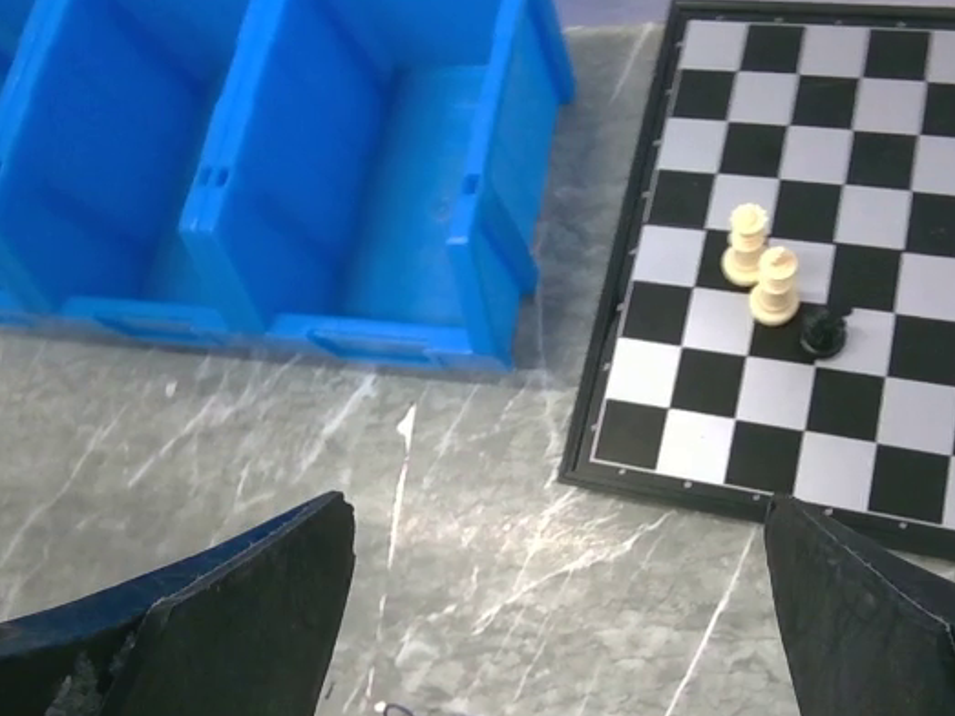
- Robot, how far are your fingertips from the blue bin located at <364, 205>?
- roughly 39.9 centimetres
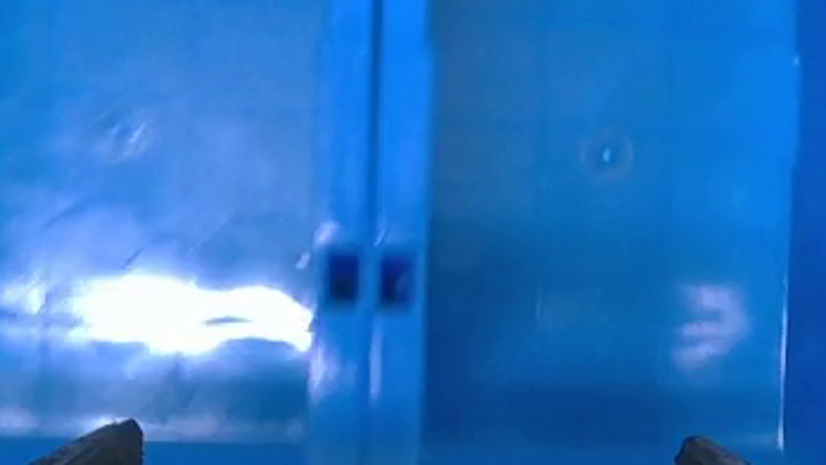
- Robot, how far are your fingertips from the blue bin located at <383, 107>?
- roughly 7.0 centimetres
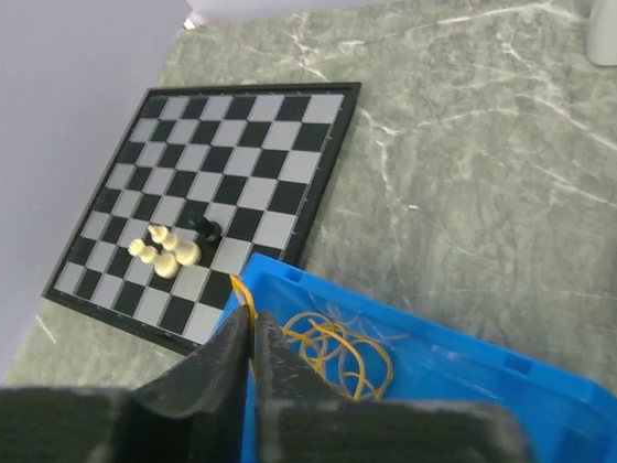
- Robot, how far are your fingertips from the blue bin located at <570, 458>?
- roughly 25.2 centimetres
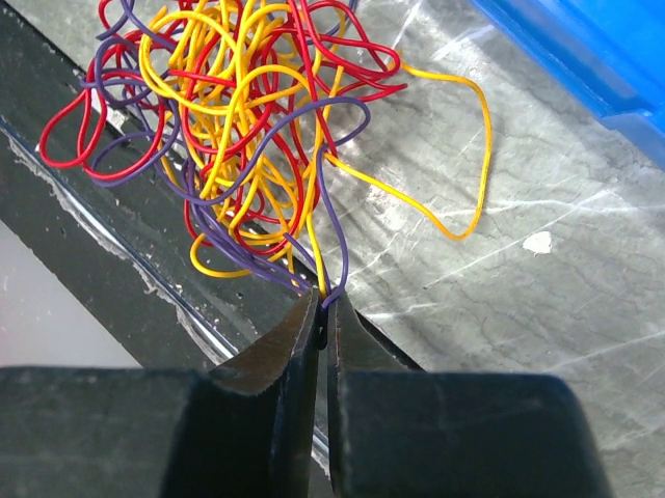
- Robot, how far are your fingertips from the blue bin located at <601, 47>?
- roughly 10.8 centimetres
